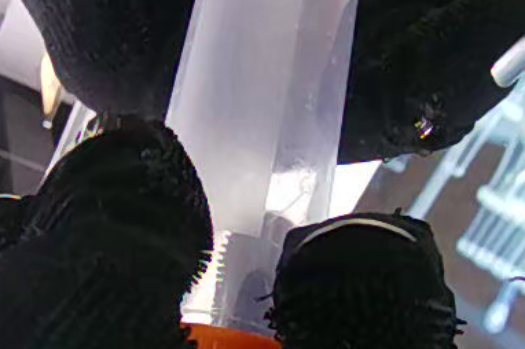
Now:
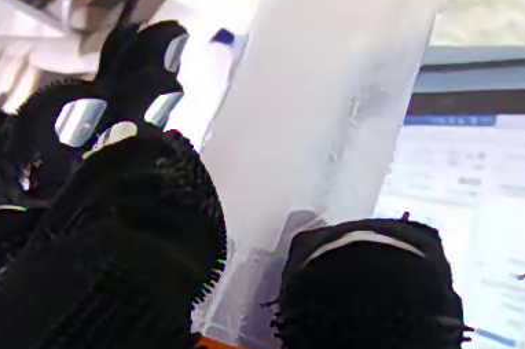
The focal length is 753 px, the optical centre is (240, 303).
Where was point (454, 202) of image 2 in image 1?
out of view
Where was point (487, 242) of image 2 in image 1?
out of view
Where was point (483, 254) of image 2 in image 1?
out of view
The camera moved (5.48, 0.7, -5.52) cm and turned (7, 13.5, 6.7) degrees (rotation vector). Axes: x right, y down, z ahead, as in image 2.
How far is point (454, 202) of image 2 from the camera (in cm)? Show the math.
Same point in image 1: out of view, so can't triangulate
Estimated depth ≈ 84.7 cm
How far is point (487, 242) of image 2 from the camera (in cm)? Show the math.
Same point in image 1: out of view, so can't triangulate
Estimated depth ≈ 78.8 cm
